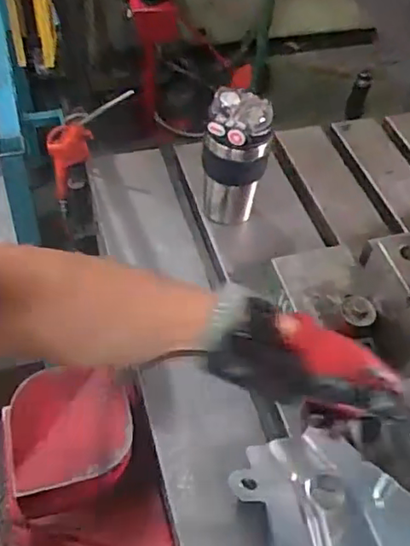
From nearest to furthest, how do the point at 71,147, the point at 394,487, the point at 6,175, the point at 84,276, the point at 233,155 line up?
the point at 84,276
the point at 394,487
the point at 233,155
the point at 71,147
the point at 6,175

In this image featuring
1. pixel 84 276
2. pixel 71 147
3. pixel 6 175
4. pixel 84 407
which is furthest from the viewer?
pixel 6 175

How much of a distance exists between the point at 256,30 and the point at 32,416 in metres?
1.818

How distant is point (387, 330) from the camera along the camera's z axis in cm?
59.4

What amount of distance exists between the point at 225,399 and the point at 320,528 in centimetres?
15.2

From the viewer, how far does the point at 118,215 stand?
78.9 cm

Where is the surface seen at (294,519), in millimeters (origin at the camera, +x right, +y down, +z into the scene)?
(76, 209, 502)

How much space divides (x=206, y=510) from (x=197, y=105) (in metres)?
1.830

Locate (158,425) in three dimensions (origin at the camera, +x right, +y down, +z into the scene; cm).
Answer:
(-4.8, 15.7, 60.5)

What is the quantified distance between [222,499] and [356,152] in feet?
1.767

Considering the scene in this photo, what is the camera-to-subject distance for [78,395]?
595 millimetres

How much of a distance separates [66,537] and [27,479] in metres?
0.097

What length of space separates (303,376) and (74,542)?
0.327 m

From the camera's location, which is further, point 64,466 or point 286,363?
point 64,466

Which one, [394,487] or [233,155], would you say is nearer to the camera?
[394,487]

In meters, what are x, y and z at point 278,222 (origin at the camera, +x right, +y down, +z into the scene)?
(0.099, -0.069, 0.770)

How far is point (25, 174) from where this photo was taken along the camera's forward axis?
1225 millimetres

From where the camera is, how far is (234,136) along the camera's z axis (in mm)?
632

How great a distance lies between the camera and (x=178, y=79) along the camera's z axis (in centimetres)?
213.9

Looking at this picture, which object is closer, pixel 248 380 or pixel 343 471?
pixel 248 380

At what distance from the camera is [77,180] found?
2.661ft

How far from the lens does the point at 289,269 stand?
68.3 cm

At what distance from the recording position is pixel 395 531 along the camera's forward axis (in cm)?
50.3
